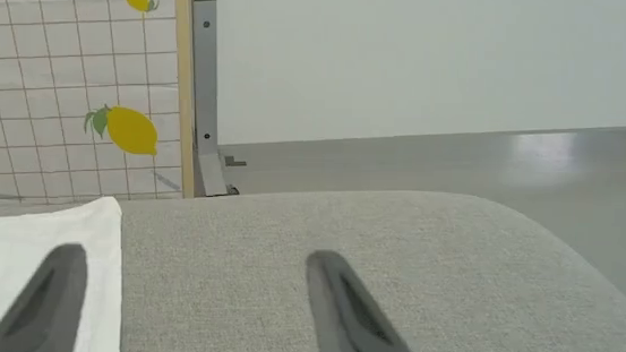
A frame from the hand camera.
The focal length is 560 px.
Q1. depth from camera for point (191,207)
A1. 43.8 cm.

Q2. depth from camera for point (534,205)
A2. 121.5 cm.

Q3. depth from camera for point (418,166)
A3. 131.8 cm.

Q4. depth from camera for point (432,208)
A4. 48.1 cm.

